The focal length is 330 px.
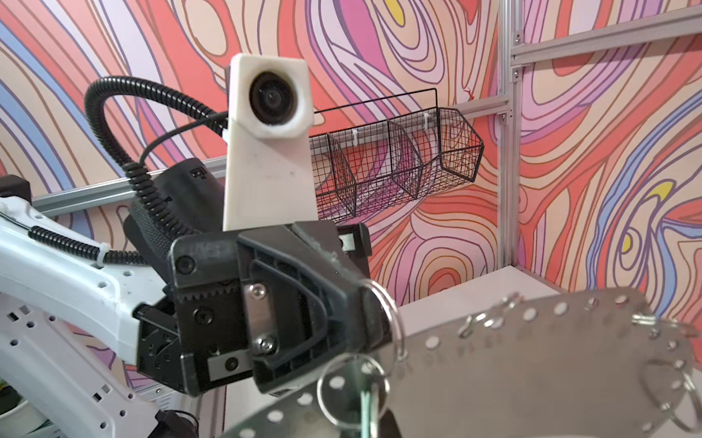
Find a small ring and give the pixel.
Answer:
[320, 396]

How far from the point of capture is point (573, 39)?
1.880 ft

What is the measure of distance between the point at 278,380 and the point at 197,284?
0.051m

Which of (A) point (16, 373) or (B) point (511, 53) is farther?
(B) point (511, 53)

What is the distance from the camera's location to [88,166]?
0.562 metres

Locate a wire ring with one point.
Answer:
[393,323]

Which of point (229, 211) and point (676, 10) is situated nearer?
point (229, 211)

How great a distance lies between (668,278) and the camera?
1.686 feet

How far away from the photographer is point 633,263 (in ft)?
1.854

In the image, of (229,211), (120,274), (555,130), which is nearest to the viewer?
(229,211)

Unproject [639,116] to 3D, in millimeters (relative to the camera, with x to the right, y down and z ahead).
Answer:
(470, -155, 523)

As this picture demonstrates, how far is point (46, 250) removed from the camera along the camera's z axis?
268mm

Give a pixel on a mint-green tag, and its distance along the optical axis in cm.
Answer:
(366,431), 7.5 cm

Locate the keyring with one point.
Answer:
[387,392]

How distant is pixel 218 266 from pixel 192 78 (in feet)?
1.761

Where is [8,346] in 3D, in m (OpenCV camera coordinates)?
(-0.305, 0.107, 0.295)

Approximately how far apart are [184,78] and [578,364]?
0.643 meters

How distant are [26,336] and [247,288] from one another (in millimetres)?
313

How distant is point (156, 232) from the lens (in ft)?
0.664

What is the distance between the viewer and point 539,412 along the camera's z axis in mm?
101

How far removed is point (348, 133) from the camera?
0.641 metres
